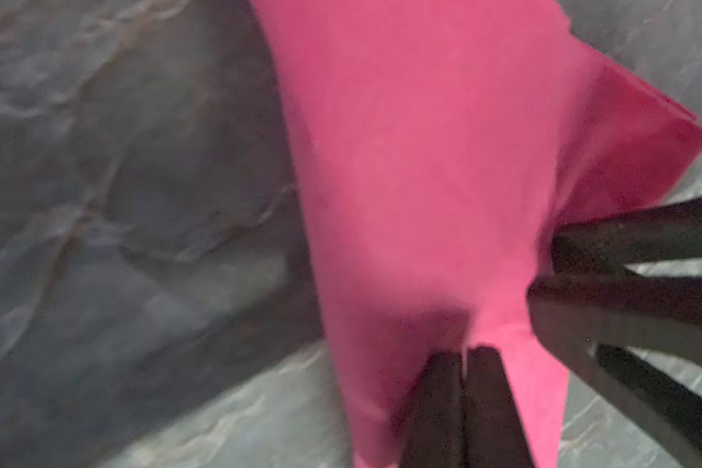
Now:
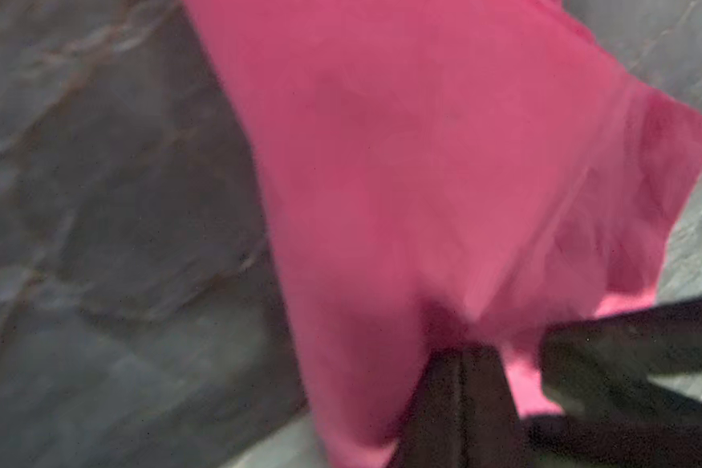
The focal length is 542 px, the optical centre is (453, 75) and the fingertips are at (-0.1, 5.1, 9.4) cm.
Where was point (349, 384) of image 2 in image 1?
[365, 332]
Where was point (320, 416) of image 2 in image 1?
[336, 362]
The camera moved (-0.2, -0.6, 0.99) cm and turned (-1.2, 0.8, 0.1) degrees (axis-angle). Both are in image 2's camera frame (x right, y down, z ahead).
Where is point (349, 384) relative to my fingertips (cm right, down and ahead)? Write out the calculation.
Match in image 1: (365, 332)
Lens distortion: small
With the camera's turn undone = (365, 332) rotated by (1.2, -0.8, -0.1) degrees = (359, 319)
Shift in y = 319 - 384 = -65 px
Pixels from centre = 319 - 75 = 244 px
Depth = (focal length · move down - pixels from centre · move ahead) / shift = (542 · (-0.6) - 244 · 0.99) / (-65) = (-325.2 - 241.56) / (-65) = -566.76 / (-65) = 8.7 cm
Right of the camera ≈ -1.7 cm
Down from the camera ≈ 4.7 cm
Offset = (right, down, depth) - fingertips = (-1.7, 4.7, 8.7) - (-0.1, 5.1, 9.4) = (-1.6, -0.4, -0.7) cm
Between the fingers? yes
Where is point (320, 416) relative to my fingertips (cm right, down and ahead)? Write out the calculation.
Match in image 1: (336, 362)
Lens distortion: small
With the camera's turn undone = (336, 362) rotated by (1.2, -0.8, -0.1) degrees = (330, 349)
Shift in y = 349 - 416 = -67 px
Pixels from centre = 349 - 75 = 274 px
Depth = (focal length · move down - pixels from centre · move ahead) / shift = (542 · (-0.6) - 274 · 0.99) / (-67) = (-325.2 - 271.26) / (-67) = -596.46 / (-67) = 8.9 cm
Right of the camera ≈ -2.2 cm
Down from the camera ≈ 5.2 cm
Offset = (right, down, depth) - fingertips = (-2.2, 5.2, 8.9) - (-0.1, 5.1, 9.4) = (-2.1, 0.1, -0.5) cm
Between the fingers? maybe
